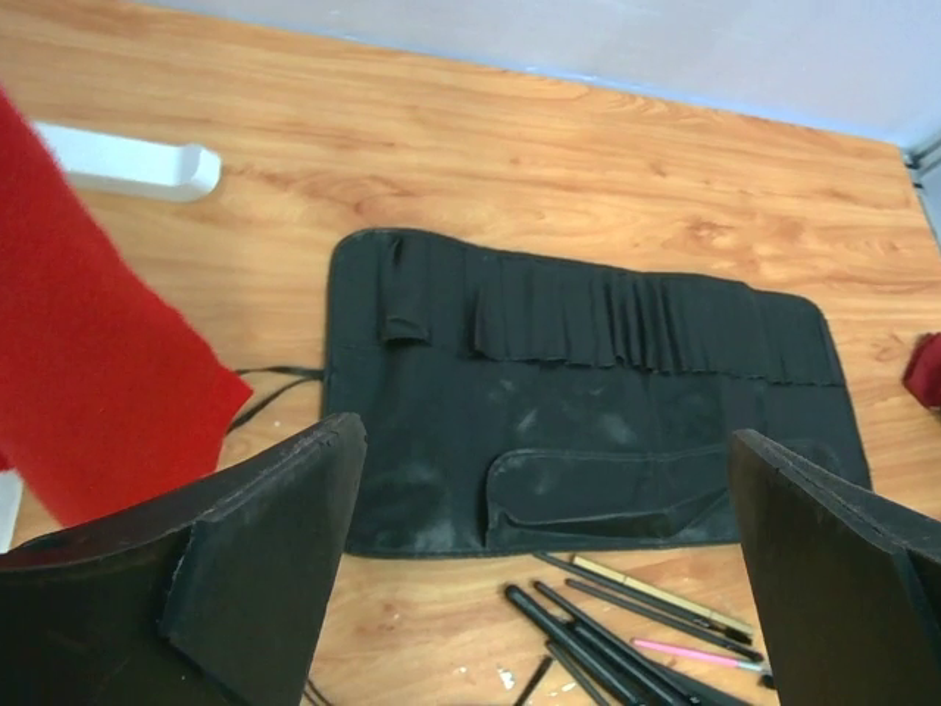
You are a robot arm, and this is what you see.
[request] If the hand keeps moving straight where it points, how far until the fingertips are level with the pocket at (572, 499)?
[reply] 0.124 m
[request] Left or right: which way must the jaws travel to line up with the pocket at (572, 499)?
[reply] right
